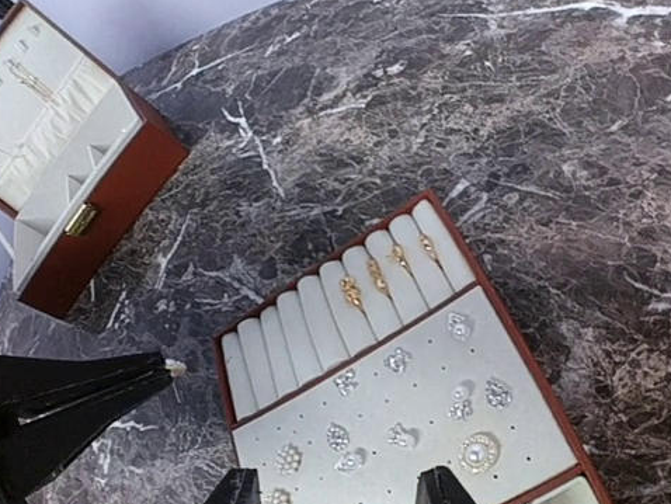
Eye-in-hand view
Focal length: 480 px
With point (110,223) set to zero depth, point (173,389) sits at -0.121 metres.
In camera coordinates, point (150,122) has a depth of 0.412 metres.
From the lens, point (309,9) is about 0.457 metres away.
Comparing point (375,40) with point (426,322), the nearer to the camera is point (426,322).
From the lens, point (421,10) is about 0.353 metres away.
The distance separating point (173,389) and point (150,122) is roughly 0.242 metres.
